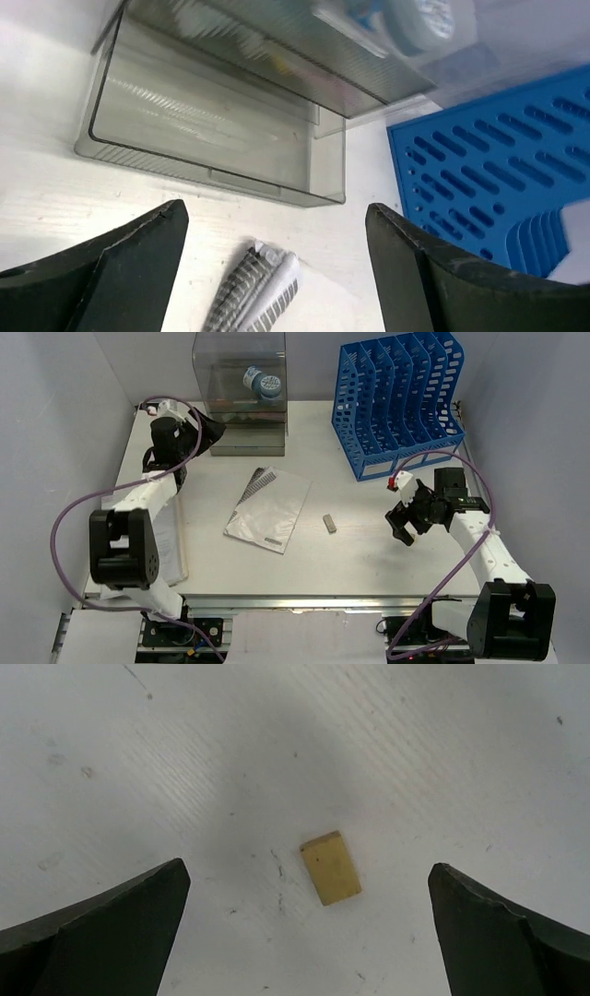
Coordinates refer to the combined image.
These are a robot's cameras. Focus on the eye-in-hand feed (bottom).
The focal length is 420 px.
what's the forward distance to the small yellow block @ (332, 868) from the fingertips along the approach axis Around 0.035 meters forward.
